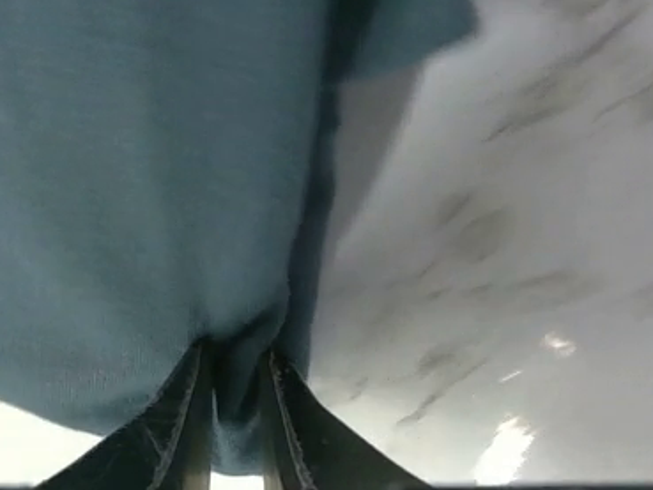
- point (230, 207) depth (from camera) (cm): 13.7
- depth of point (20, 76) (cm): 14.1
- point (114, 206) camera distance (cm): 14.8
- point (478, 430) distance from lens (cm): 14.4
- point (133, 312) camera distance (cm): 16.1
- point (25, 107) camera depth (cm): 14.4
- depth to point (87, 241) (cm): 15.6
